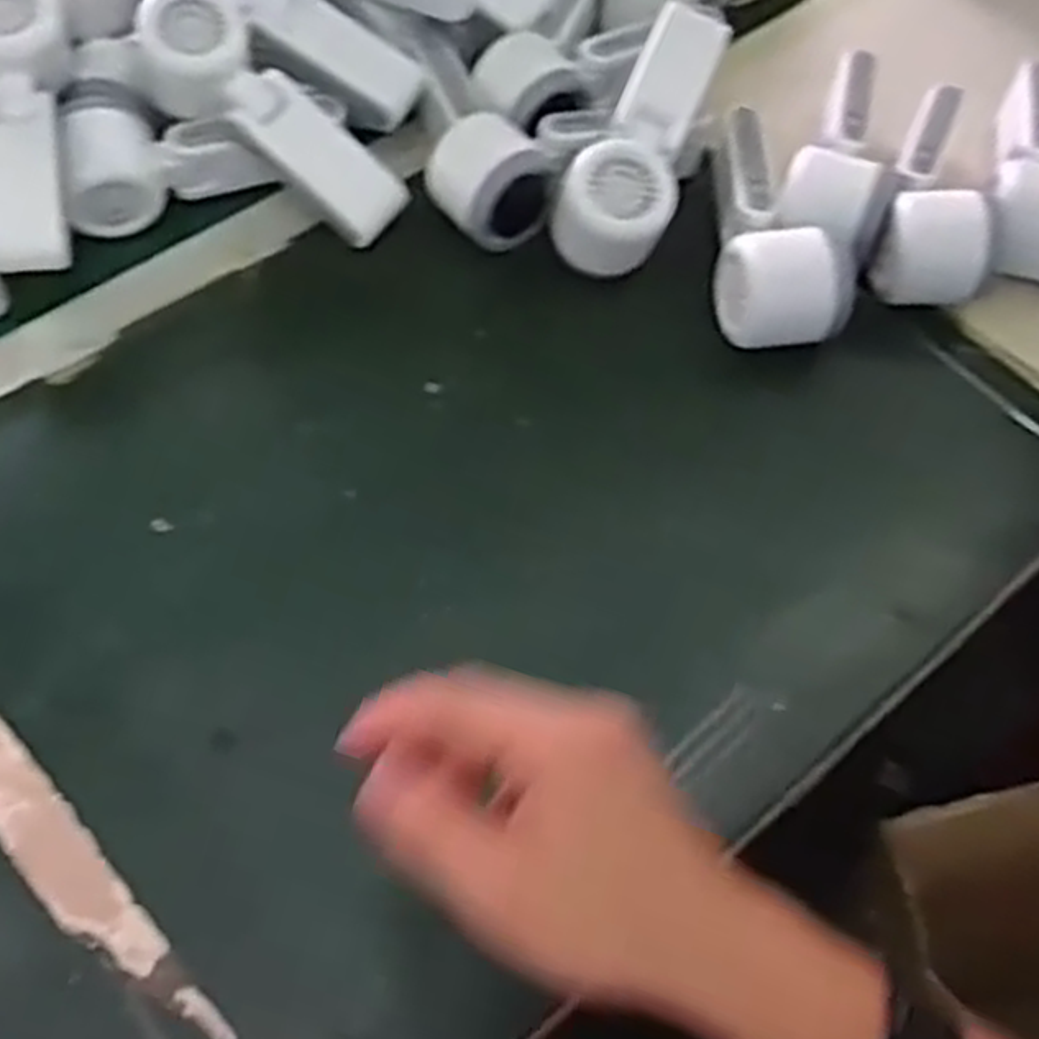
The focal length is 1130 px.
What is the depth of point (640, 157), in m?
0.601
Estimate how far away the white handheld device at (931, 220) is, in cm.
63.7
